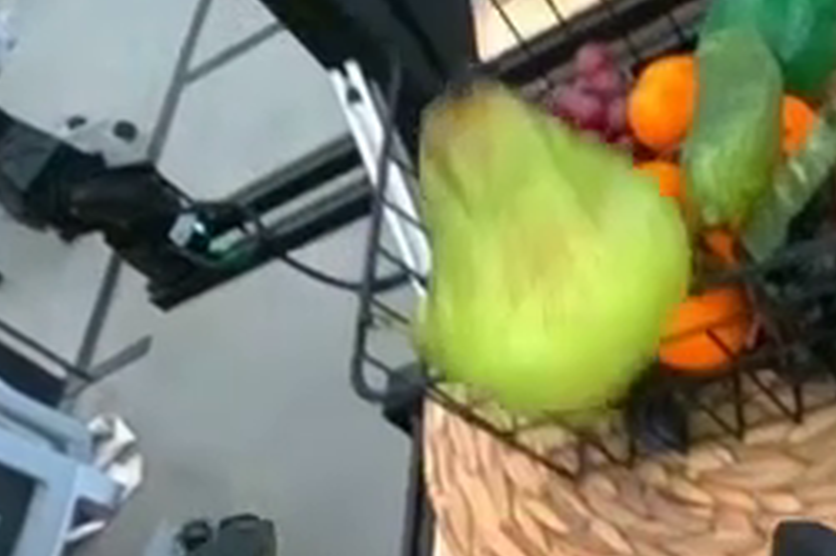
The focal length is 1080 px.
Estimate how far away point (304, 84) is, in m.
2.83
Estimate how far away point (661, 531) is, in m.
0.46
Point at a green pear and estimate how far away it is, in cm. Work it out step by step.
Position in the image: (544, 244)
Opposite edges: (552, 417), (557, 121)
Size in the image = sqrt((557 - 552)^2 + (417 - 121)^2) = 296 px
Real size: about 7.6 cm
Depth = focal length * real size / size in the image = 1080 * 7.6 / 296 = 27.7 cm
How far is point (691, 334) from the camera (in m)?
0.42
